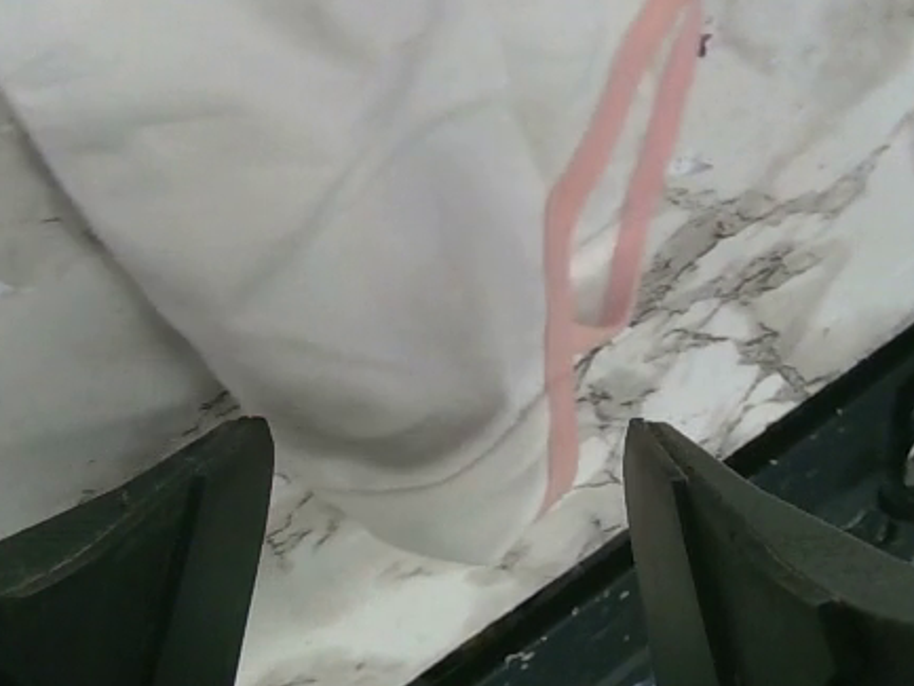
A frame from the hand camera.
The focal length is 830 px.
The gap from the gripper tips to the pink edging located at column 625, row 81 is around 9.8 cm.
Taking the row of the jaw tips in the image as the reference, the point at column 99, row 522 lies below it.
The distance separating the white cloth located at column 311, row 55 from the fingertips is 6.9 cm.
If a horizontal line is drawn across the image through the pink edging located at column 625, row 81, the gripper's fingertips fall below it.
